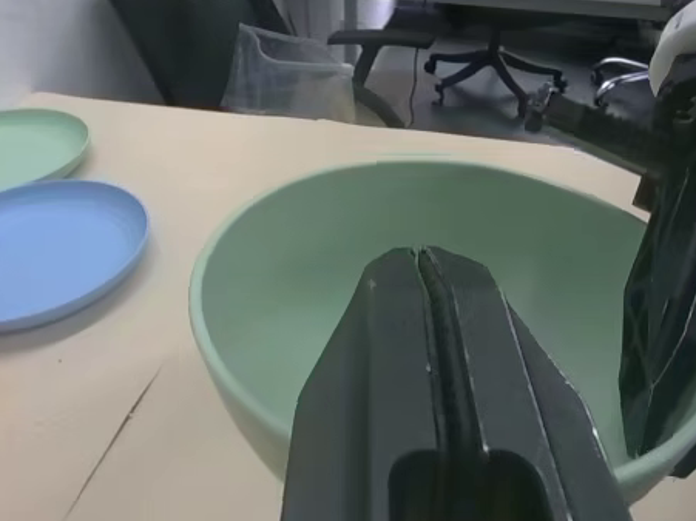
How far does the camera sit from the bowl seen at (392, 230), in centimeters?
21.0 cm.
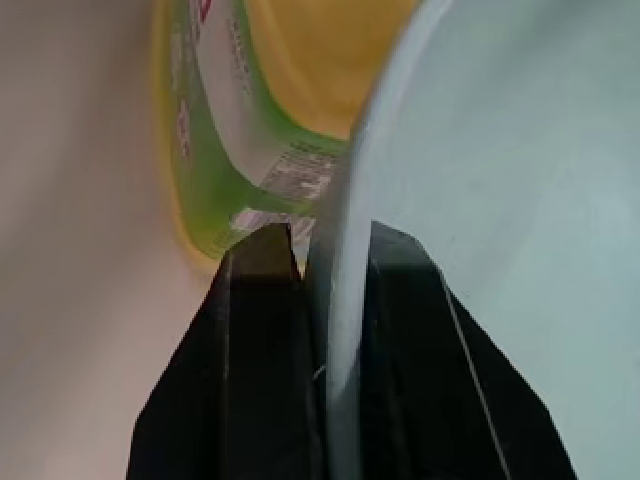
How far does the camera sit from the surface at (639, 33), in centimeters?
12.1 cm.
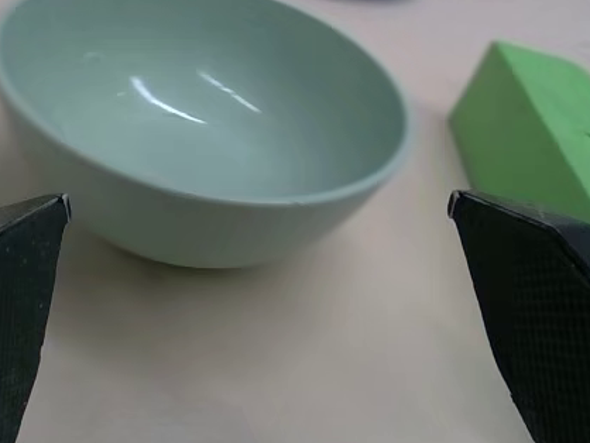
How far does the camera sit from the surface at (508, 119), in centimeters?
25.3 cm.
